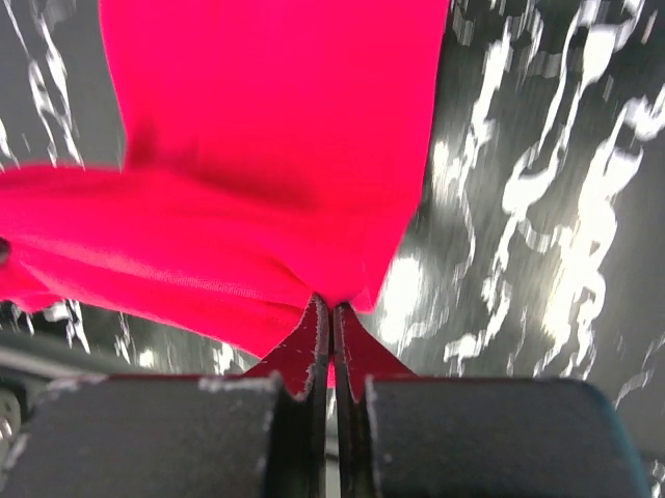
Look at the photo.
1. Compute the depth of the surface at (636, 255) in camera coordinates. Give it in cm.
22.6 centimetres
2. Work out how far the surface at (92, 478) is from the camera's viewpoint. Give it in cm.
3.0 centimetres
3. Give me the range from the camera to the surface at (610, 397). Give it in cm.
25.3 centimetres
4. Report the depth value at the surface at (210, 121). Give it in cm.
23.5 centimetres
